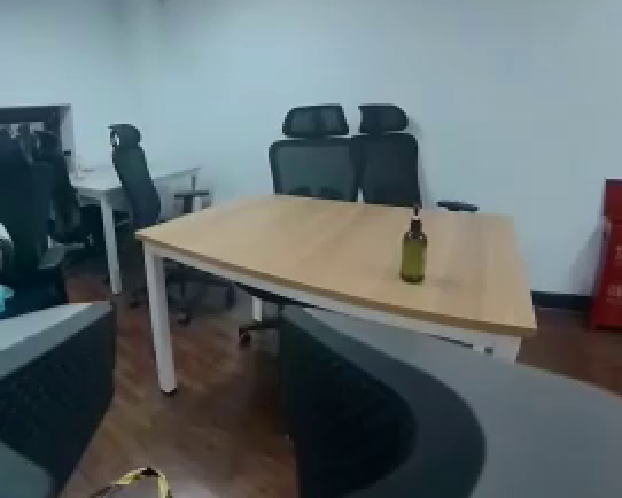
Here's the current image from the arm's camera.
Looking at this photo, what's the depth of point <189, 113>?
2176mm
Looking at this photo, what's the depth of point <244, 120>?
2047mm
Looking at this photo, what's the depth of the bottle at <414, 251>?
734mm
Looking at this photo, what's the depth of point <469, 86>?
1555mm
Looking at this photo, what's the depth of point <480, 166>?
1687mm
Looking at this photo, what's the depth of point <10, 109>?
1504mm
